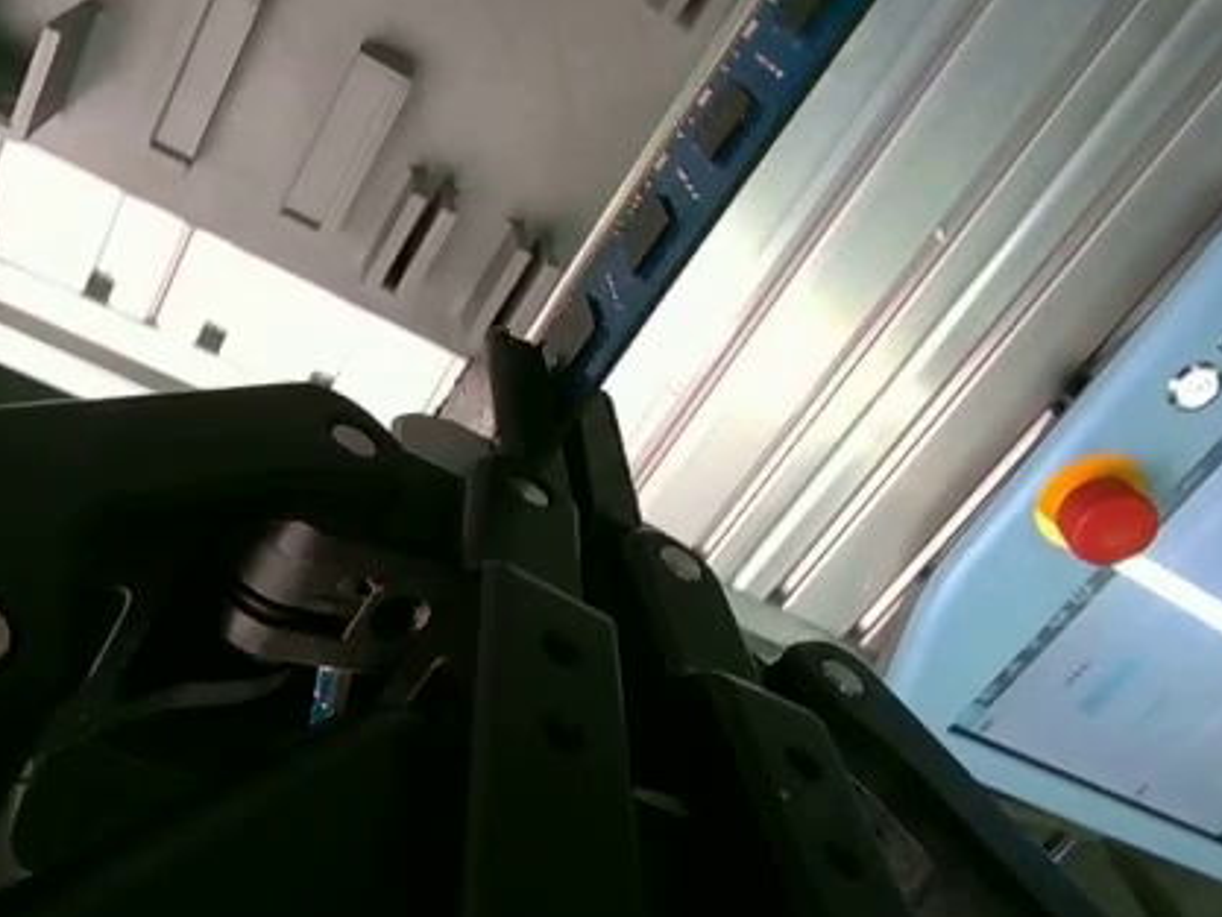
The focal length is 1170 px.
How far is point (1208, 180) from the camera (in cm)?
37.0
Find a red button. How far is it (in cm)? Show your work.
Location: (1109, 520)
Edges: (1089, 481), (1127, 557)
Size in pixels = sqrt((1127 - 1089)**2 + (557 - 481)**2) = 85 px
Physical size ~ 2.8 cm
Distance = focal length * physical size / size in pixels = 1170 * 2.8 / 85 = 38.5 cm
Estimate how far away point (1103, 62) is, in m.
0.35
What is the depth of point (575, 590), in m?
0.12
